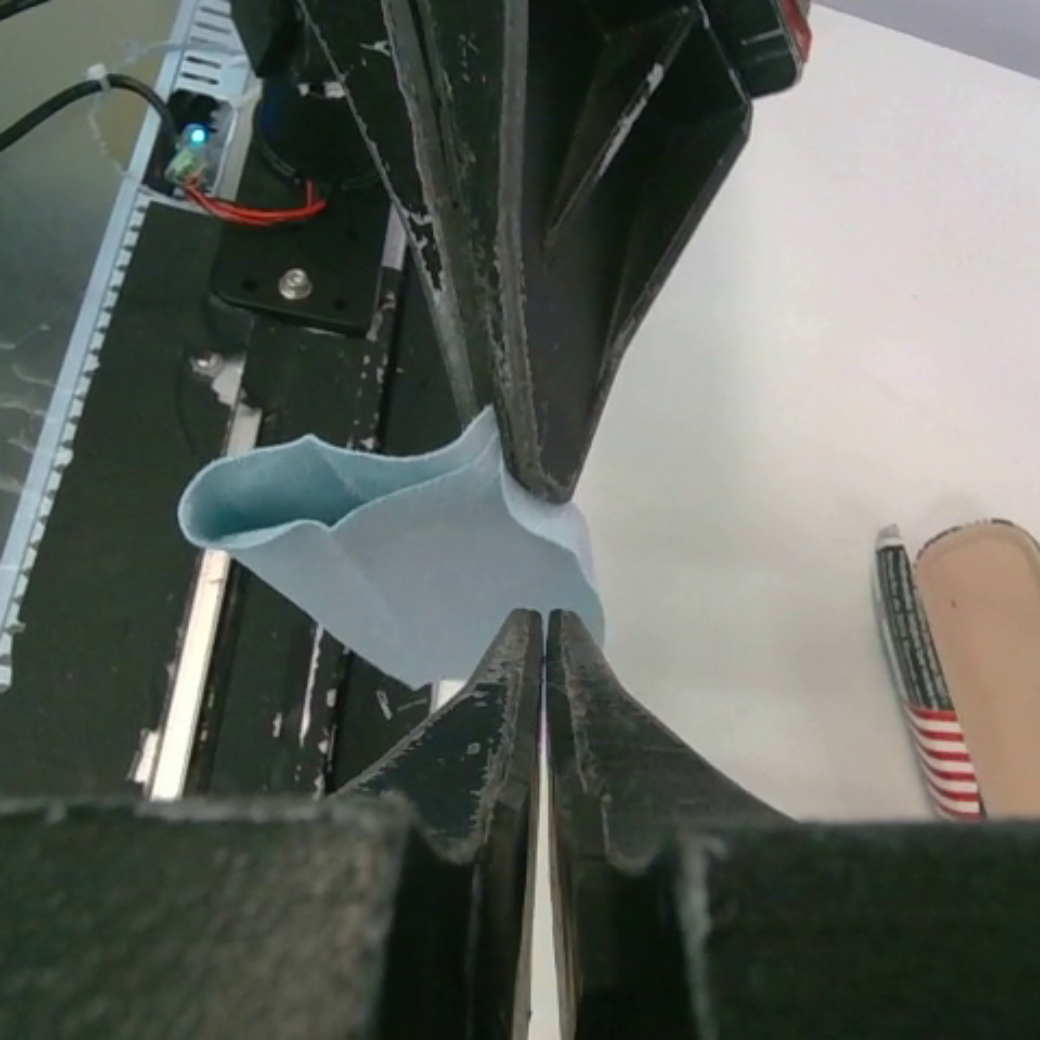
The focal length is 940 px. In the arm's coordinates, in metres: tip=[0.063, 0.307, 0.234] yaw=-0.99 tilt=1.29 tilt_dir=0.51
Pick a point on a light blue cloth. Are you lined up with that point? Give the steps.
Light blue cloth: at (408, 547)
Where the gripper would land if it went straight down: (391, 788)
Offset right in the picture: about -0.022 m
Offset up in the picture: about 0.010 m
Picture right, in the arm's axes = (cos(yaw), sin(yaw)) = (cos(-0.99), sin(-0.99)) = (0.549, -0.836)
Picture up, in the arm's axes = (-sin(yaw), cos(yaw)) = (0.836, 0.549)
Move = offset right * picture right + offset up * picture up = -0.022 * (0.549, -0.836) + 0.010 * (0.836, 0.549) = (-0.004, 0.024) m
New position = tip + move = (0.063, 0.307) + (-0.004, 0.024) = (0.059, 0.331) m
Length of the move = sqrt((-0.004)^2 + 0.024^2) = 0.024 m
Lined up (within 0.02 m)? 0.024 >= 0.02, so no
